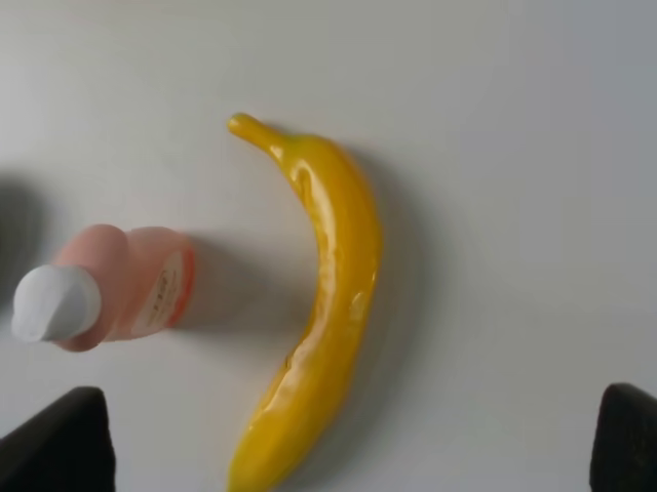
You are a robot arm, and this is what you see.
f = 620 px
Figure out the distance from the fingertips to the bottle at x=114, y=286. 15.6 centimetres.
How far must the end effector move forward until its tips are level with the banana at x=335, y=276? 18.0 centimetres.
